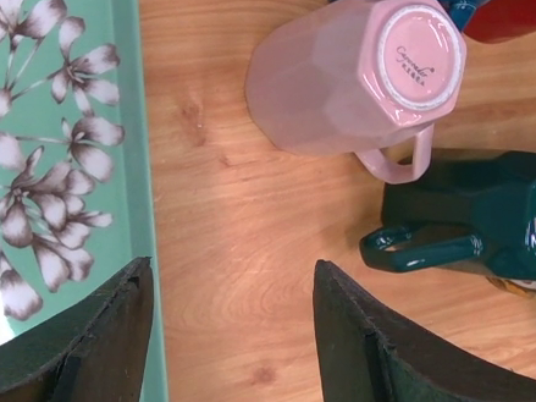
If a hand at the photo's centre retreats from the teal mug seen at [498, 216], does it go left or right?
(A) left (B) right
(A) left

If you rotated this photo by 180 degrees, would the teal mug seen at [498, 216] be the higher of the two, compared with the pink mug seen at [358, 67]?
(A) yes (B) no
(A) yes

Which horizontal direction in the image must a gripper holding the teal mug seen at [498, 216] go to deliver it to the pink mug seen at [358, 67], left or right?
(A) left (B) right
(A) left

